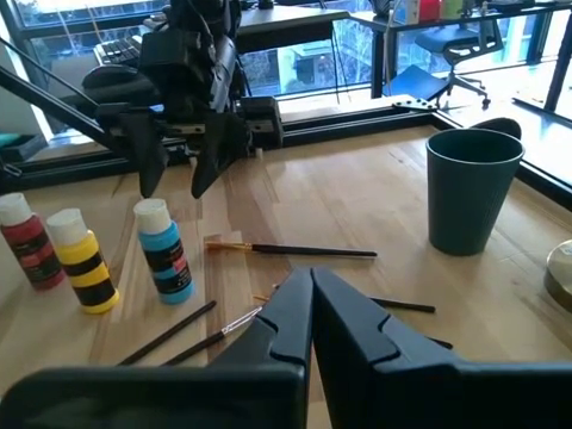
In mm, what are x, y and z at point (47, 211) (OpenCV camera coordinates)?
(-335, -4, 531)

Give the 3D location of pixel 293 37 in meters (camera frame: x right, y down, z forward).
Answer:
(0.020, -0.468, 1.017)

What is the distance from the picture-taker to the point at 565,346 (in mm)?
288

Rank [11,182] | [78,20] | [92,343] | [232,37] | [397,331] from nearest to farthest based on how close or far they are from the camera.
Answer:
1. [397,331]
2. [92,343]
3. [232,37]
4. [11,182]
5. [78,20]

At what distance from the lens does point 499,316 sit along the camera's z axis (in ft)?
1.04

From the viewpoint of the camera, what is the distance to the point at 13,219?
0.35 metres

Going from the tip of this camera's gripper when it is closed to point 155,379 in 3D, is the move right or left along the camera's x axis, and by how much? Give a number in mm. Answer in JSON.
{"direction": "left", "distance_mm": 20}

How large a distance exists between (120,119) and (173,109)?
0.167ft

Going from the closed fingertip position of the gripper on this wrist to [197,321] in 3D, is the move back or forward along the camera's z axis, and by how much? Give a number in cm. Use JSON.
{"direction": "forward", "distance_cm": 22.9}

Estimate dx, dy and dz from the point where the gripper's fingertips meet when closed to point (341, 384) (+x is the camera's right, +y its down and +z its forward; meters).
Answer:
(0.002, 0.014, -0.035)

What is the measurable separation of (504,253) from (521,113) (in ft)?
10.14

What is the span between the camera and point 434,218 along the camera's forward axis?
38.3 centimetres

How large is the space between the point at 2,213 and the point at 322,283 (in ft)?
1.22

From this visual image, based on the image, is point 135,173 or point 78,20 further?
point 78,20

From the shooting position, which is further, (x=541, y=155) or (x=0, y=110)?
(x=0, y=110)

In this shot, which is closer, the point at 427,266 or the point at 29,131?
the point at 427,266

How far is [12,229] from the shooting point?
353 millimetres

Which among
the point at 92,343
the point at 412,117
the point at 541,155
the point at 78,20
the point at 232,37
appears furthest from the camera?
the point at 78,20

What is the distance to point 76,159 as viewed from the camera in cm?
64.3

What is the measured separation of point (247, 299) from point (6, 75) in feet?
1.53

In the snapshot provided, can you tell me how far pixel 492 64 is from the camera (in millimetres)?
3642

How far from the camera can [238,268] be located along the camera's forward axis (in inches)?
15.58

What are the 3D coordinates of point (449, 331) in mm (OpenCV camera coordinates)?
(130, 93, 308)

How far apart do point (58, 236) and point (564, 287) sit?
1.363 ft

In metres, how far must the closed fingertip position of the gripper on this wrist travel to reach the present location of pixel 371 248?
0.31

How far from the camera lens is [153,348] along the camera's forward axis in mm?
316

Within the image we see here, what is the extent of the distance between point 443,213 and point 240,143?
205 millimetres
